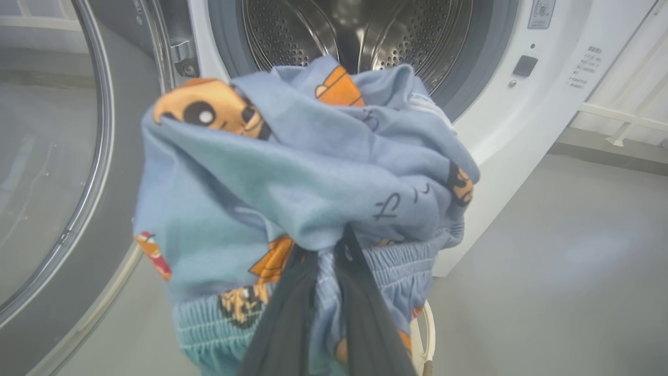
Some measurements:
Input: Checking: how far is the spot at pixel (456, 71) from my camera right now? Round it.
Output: Roughly 32 centimeters.
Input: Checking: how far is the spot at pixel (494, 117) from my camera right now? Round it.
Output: Roughly 34 centimeters.
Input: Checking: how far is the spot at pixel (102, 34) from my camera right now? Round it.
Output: Roughly 15 centimeters.
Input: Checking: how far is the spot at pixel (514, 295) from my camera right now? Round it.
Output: Roughly 59 centimeters.
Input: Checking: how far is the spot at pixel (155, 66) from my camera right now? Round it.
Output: Roughly 16 centimeters.
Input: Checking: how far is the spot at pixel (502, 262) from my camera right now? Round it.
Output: Roughly 66 centimeters.
